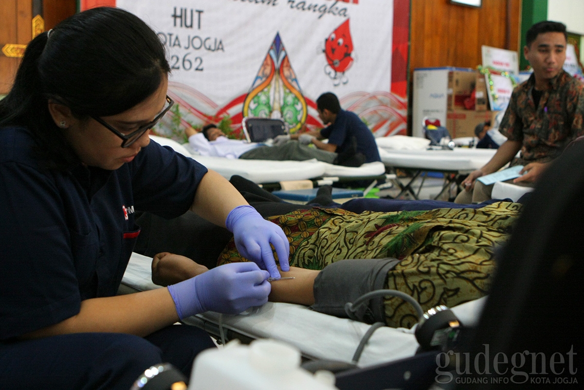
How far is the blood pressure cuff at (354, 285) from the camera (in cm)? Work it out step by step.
Opposite edges: (311, 307), (399, 261)
Physical size ≈ 21.1 cm
Size in the image = √((399 − 311)² + (307 − 261)²) = 99 px
Focal length ≈ 520 px
Depth = focal length × physical size / size in the image = 520 × 21.1 / 99 = 110.8 cm
